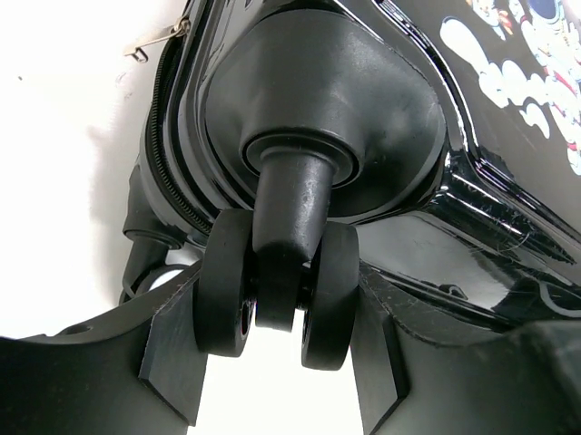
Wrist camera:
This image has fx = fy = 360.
**If I'm looking through this camera, how far away is the black twin wheel near (222,281)?**
~4.3 in

**For the log: distance between the black twin wheel near (222,281) and point (436,154)?**
~3.7 in

**Distance of point (251,239) relative to point (474,235)?**
~4.2 in

**Of point (288,172) and point (460,372), which is a longer way from the camera?**
point (288,172)

**i need the depth for point (307,114)**
~4.1 in

**how far apart point (405,219) and point (307,114)**
~3.1 in

